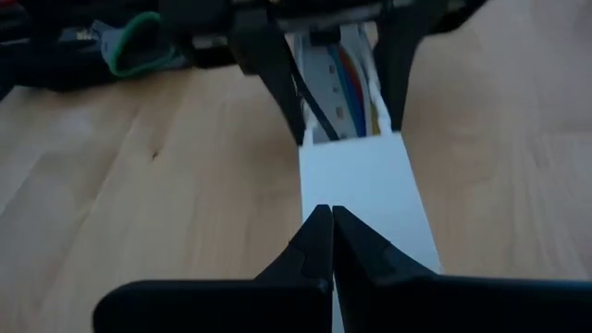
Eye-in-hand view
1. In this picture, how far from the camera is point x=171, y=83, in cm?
29.6 cm, roughly.
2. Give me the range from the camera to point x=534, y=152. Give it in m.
About 0.176 m.
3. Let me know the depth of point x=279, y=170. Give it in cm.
Its depth is about 20.7 cm.
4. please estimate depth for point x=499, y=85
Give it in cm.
The camera is 20.9 cm from point x=499, y=85.
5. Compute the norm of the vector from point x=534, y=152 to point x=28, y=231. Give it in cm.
Estimated: 34.7 cm.
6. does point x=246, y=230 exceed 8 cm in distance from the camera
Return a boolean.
true
